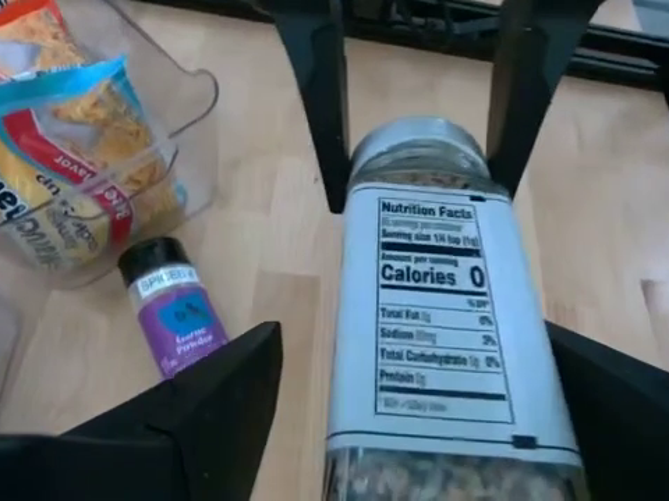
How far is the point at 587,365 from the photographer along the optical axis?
78mm

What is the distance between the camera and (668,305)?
37.1 centimetres

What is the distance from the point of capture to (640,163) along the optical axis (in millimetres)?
445

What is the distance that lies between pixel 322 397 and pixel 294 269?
9.9 cm

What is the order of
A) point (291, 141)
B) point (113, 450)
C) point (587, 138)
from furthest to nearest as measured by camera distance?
point (587, 138), point (291, 141), point (113, 450)

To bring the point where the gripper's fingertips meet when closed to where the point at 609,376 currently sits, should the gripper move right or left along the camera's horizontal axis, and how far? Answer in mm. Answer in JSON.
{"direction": "right", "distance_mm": 30}

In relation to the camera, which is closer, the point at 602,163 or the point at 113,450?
the point at 113,450

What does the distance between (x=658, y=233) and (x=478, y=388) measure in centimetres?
43.6

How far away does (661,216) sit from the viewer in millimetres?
416

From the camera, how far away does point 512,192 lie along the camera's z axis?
132 mm

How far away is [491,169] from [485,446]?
8.5 cm

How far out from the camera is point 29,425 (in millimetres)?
286

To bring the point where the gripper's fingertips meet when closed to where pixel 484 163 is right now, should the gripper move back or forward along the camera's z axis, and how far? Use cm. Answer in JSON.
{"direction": "forward", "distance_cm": 2.0}

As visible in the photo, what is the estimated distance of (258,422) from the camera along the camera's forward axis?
90 millimetres

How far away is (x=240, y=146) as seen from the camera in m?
0.401

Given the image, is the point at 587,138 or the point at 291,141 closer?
the point at 291,141

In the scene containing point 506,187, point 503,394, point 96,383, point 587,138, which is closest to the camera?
point 503,394

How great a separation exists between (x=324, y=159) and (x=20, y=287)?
0.966 ft

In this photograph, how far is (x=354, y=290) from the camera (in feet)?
0.284

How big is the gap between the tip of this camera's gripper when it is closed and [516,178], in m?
0.060

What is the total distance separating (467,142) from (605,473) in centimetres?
9.1

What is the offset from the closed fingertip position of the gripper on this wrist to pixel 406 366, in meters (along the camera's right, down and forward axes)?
(-0.003, -0.001, -0.033)

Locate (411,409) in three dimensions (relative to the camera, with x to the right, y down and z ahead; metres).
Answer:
(0.012, 0.026, 0.072)

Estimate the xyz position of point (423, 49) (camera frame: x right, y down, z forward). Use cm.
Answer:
(9.6, -21.8, 48.5)

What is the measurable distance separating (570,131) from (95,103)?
0.429 meters

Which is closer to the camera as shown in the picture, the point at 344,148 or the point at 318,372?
the point at 344,148

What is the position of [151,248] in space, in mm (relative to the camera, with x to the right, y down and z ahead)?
(-120, -1, 301)
